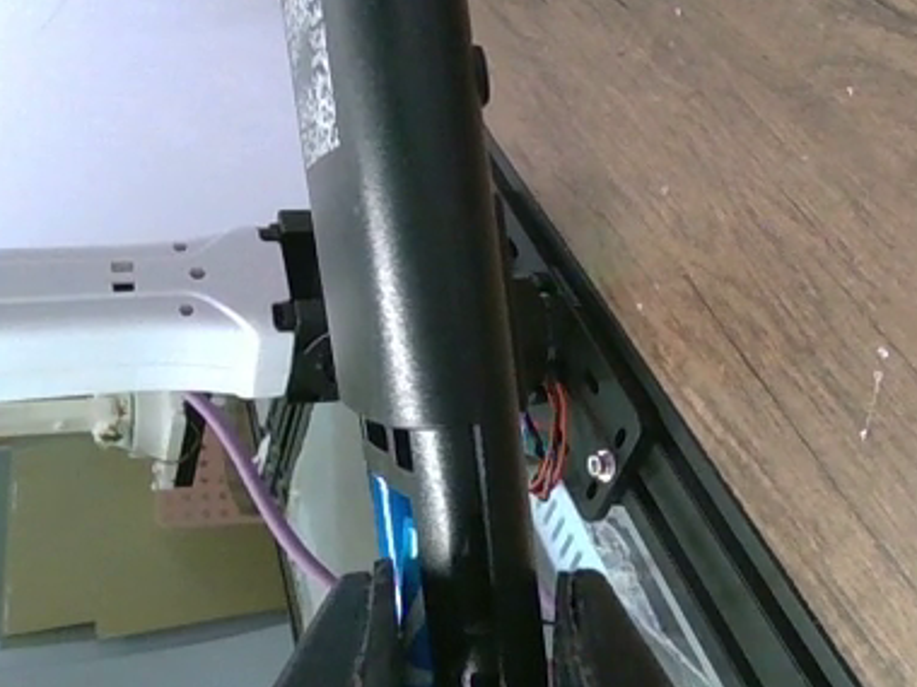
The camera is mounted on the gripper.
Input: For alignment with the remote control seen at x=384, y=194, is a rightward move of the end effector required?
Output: No.
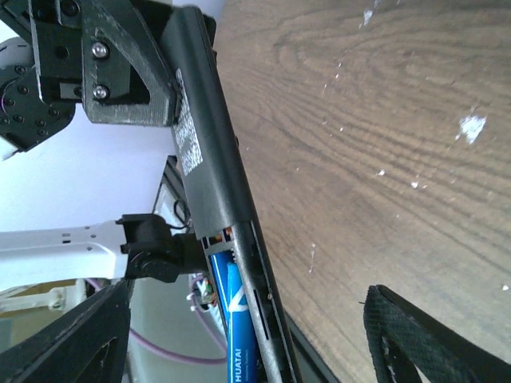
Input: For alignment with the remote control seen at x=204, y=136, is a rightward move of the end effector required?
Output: No.
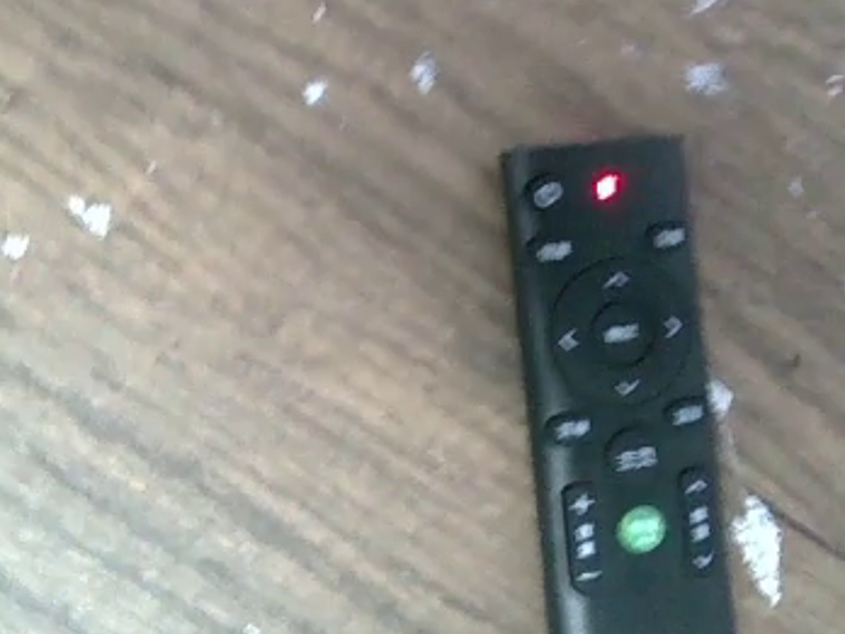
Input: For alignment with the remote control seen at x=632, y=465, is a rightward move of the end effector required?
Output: Yes.
